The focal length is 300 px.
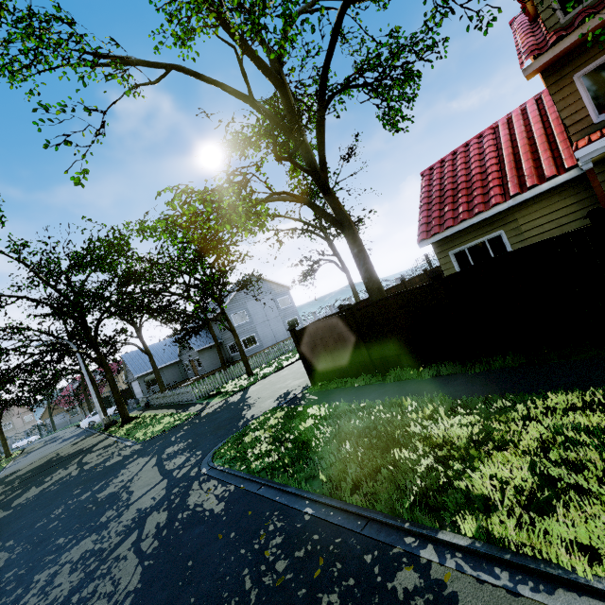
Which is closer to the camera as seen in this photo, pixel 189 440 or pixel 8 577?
pixel 8 577

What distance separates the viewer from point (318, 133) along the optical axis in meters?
10.7

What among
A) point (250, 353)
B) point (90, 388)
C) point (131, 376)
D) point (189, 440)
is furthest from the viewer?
point (131, 376)

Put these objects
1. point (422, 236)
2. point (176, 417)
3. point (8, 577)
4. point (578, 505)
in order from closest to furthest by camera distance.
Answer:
point (578, 505)
point (8, 577)
point (422, 236)
point (176, 417)

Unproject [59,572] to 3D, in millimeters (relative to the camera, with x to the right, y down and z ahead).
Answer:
(-4397, 4876, 5465)

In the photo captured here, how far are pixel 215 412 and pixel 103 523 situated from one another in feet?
23.6

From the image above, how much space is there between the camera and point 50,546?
6711 mm

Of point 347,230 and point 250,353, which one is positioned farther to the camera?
point 250,353

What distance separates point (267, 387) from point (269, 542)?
11.1 metres

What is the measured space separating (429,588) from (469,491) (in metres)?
1.02

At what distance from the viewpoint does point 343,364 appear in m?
9.80

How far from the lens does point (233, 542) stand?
170 inches

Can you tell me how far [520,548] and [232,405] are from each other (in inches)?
505

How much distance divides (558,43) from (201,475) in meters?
14.3

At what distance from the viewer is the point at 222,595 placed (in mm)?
3469

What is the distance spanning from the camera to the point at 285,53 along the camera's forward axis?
27.1 feet

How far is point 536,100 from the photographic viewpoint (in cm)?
1134

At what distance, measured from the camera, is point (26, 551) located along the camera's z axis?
699 centimetres

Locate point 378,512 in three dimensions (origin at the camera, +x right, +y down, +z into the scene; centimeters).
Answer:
(93, 257, 370)

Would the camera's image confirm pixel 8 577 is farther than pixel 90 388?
No

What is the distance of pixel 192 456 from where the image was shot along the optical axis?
8961 millimetres

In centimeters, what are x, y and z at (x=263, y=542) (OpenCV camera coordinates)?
(-53, 322, 407)

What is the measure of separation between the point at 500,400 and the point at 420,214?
34.0 feet
